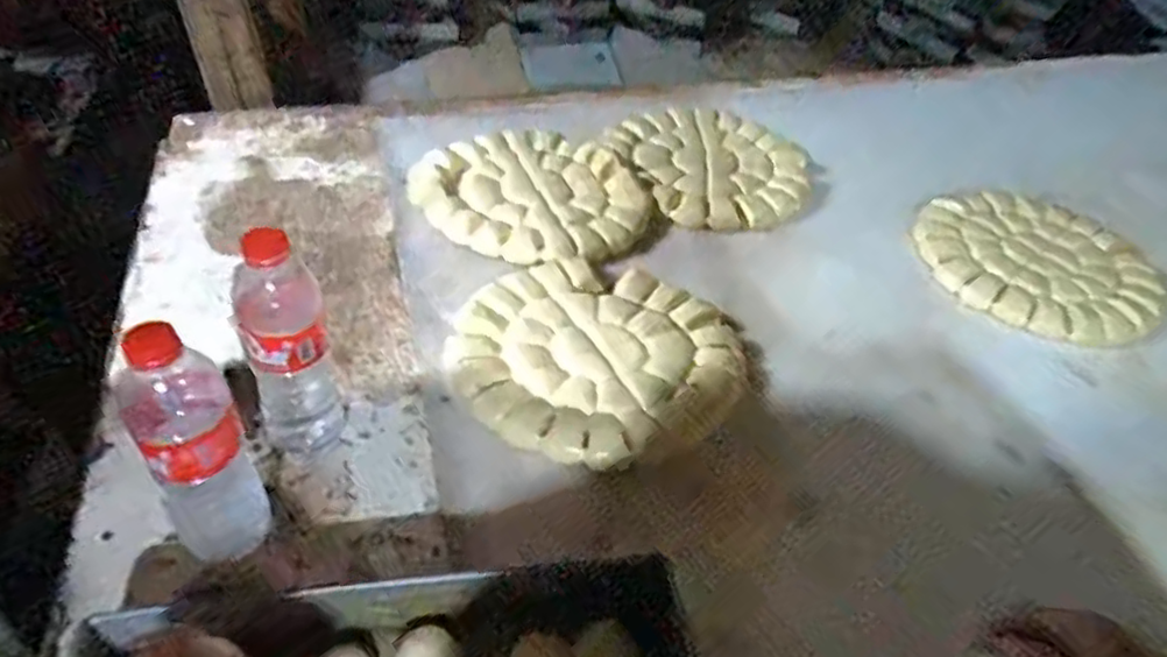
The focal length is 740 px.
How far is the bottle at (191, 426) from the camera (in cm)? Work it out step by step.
Edge pixels: (138, 323), (250, 552)
Actual size ≈ 18.2 cm
Size in pixels = sqrt((250 - 138)^2 + (552 - 323)^2) = 255 px
Depth = focal length * actual size / size in pixels = 740 * 18.2 / 255 = 52.8 cm
